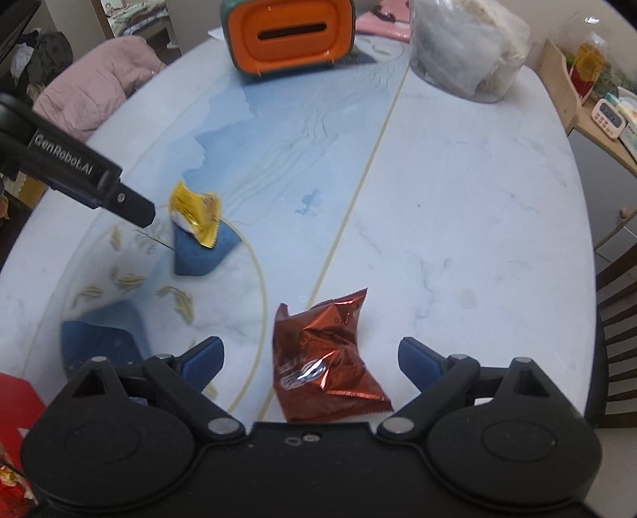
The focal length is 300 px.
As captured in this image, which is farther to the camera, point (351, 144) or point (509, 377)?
point (351, 144)

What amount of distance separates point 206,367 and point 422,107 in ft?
1.37

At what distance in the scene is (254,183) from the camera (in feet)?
0.99

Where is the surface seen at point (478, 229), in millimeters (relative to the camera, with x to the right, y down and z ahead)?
(171, -43, 270)

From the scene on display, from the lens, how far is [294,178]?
0.30 metres

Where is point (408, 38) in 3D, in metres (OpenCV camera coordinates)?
(0.201, -0.494, 0.459)

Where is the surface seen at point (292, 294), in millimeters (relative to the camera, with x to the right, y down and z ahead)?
(-18, 20, 251)

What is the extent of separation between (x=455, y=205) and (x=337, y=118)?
0.606 ft

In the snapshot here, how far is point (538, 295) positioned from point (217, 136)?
0.42 meters

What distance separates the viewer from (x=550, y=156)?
318 mm

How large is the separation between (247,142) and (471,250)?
281 mm

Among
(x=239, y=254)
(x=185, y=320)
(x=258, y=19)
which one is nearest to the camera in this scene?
(x=185, y=320)

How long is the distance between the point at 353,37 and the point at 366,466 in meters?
0.50

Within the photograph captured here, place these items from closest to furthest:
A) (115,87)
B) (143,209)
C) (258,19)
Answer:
(143,209) → (258,19) → (115,87)

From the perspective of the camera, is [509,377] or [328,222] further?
[328,222]

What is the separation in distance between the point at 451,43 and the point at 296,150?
0.29 metres

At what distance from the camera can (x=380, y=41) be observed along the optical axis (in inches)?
18.19

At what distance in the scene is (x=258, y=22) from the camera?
29.6cm

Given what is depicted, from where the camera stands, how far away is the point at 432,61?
0.35 m

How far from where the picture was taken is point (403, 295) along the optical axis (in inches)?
9.66

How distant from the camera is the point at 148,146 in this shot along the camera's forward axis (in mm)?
346

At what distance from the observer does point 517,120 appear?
353 millimetres

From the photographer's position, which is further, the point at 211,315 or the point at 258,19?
the point at 258,19
